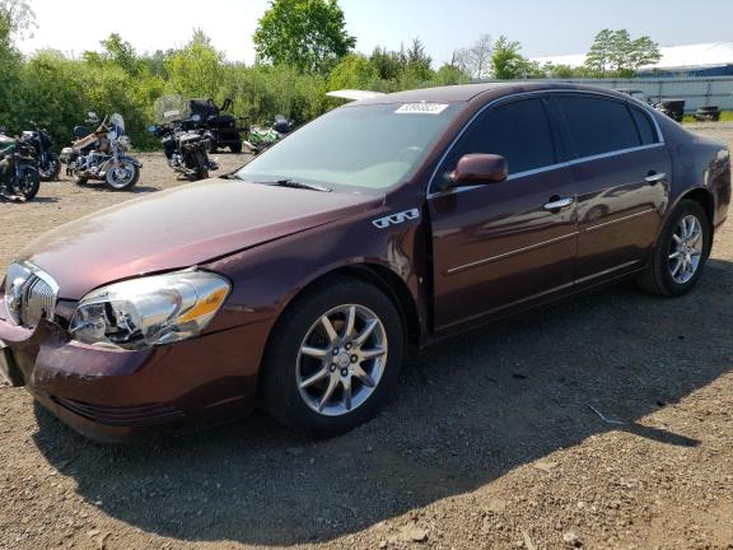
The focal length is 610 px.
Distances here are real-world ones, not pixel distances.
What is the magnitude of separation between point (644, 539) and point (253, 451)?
1.69 meters

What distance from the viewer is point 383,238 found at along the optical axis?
3035mm

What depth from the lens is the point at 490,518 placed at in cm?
240

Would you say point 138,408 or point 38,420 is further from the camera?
point 38,420

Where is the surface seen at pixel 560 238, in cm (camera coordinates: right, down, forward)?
(120, -23, 380)

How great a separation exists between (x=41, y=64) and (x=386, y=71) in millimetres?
24341

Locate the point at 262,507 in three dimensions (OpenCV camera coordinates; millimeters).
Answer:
(-426, 953, 2518)

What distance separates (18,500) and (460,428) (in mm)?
2007

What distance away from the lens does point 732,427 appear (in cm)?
303

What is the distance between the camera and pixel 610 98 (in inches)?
175

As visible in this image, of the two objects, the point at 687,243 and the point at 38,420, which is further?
the point at 687,243

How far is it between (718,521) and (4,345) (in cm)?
310

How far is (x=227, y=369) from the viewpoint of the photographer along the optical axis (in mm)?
2579

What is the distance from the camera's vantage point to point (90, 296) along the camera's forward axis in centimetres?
253

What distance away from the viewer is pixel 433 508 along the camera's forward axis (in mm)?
2479

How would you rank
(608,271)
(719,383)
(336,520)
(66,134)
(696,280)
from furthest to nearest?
(66,134), (696,280), (608,271), (719,383), (336,520)

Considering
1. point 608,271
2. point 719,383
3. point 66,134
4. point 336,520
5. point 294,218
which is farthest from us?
point 66,134

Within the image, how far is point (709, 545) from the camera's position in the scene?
2.25 m

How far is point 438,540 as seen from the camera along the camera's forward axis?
2.30 m

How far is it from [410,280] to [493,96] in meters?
1.37

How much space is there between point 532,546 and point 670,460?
924 mm

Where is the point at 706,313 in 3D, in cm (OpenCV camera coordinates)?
(253, 29, 456)
